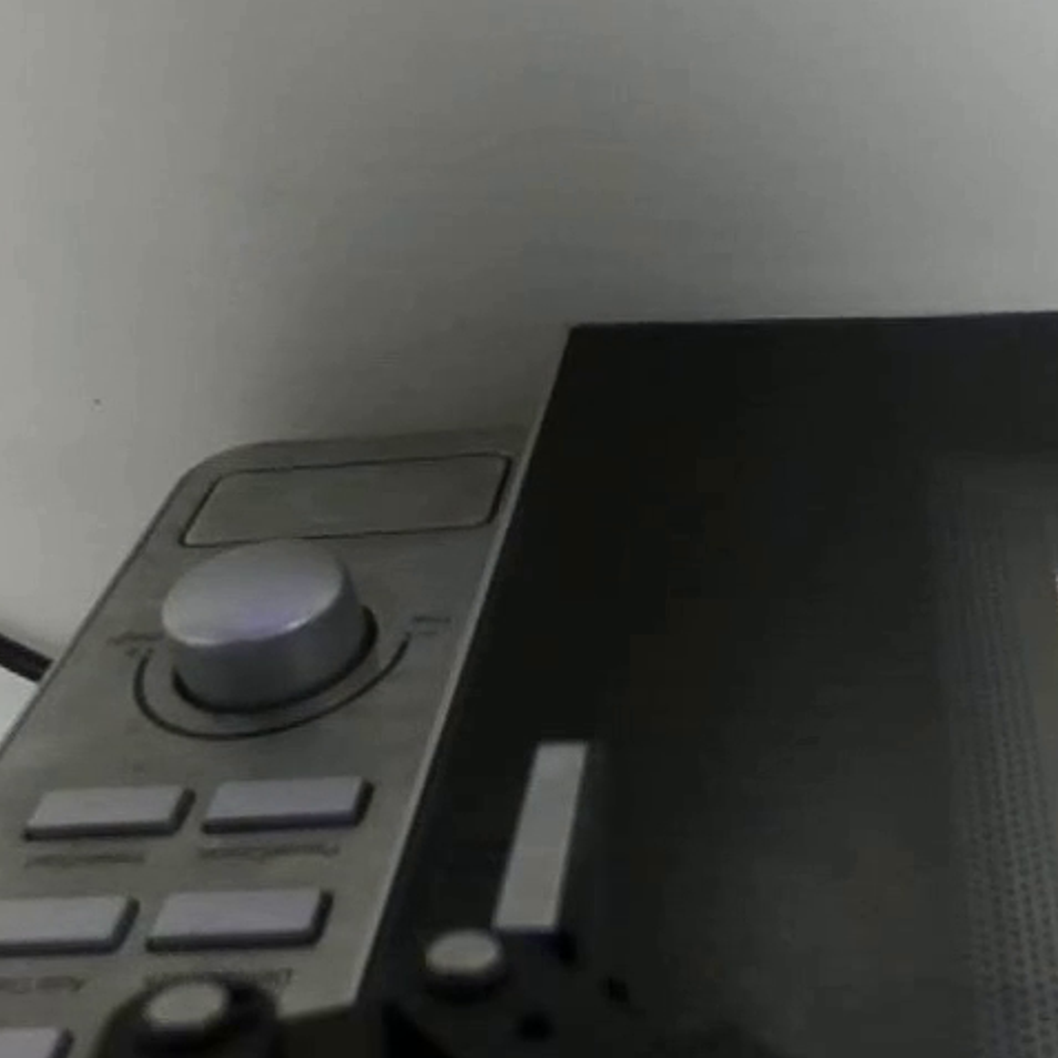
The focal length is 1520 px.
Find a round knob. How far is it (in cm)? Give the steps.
Position in the image: (267, 624)
Endpoints: (174, 650), (357, 597)
Size in pixels = √((357 − 174)² + (650 − 597)²) = 191 px
Physical size ≈ 2.9 cm
Depth = focal length × physical size / size in pixels = 1520 × 2.9 / 191 = 23.1 cm
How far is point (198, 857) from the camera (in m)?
0.210
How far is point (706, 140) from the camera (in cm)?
28.3
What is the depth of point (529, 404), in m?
0.318
